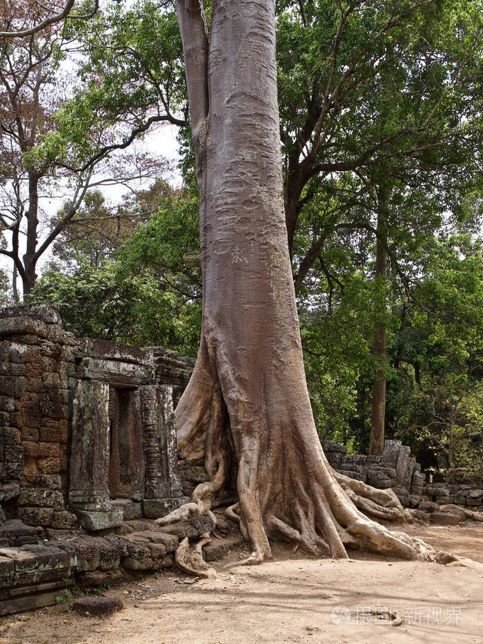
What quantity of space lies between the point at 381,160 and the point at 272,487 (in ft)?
19.8

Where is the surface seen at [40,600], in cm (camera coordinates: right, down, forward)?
(-105, 146, 313)

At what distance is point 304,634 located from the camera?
3.03m

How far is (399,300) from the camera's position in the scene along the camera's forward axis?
11.7 meters

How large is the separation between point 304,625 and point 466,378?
9.75m

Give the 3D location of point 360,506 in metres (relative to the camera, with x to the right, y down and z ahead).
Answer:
(1.20, 1.87, 6.07)

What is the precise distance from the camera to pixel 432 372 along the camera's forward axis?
14.8 metres

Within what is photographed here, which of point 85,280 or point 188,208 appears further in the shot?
point 85,280

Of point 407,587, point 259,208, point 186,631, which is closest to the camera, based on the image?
point 186,631

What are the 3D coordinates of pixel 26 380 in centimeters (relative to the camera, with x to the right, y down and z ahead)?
(-140, 38, 390)

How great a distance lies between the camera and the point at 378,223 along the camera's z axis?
10.7 m

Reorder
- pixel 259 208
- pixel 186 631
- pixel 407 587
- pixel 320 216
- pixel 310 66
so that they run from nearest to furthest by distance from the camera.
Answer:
pixel 186 631 → pixel 407 587 → pixel 259 208 → pixel 310 66 → pixel 320 216

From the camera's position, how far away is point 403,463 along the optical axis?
9102 mm

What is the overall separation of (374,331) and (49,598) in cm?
823

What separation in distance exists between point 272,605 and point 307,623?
0.34 metres

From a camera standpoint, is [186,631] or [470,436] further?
[470,436]

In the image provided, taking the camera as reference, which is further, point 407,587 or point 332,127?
point 332,127

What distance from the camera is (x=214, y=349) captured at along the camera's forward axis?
5.80m

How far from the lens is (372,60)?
870 cm

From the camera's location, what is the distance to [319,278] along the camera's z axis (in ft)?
43.8

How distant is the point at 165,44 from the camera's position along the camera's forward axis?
9.22 metres

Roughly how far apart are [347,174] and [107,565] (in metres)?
9.72

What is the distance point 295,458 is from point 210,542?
1.13 metres
